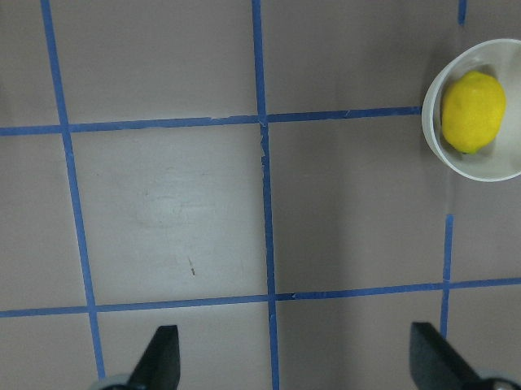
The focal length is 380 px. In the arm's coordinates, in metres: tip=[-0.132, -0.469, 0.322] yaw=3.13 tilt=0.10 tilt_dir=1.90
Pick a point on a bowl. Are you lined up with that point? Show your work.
Bowl: at (496, 57)
Where the gripper would land: (263, 189)
Offset right in the image: about 0.262 m
Offset up in the image: about 0.156 m
Image right, in the arm's axes = (cos(yaw), sin(yaw)) = (cos(3.13), sin(3.13)) = (-1.000, 0.012)
Image up, in the arm's axes = (-sin(yaw), cos(yaw)) = (-0.012, -1.000)
Move = offset right * image right + offset up * image up = 0.262 * (-1.000, 0.012) + 0.156 * (-0.012, -1.000) = (-0.264, -0.153) m
New position = tip + move = (-0.132, -0.469) + (-0.264, -0.153) = (-0.396, -0.622) m
Length of the move = sqrt((-0.264)^2 + (-0.153)^2) = 0.305 m
Lined up (within 0.02 m)? 0.305 >= 0.02, so no
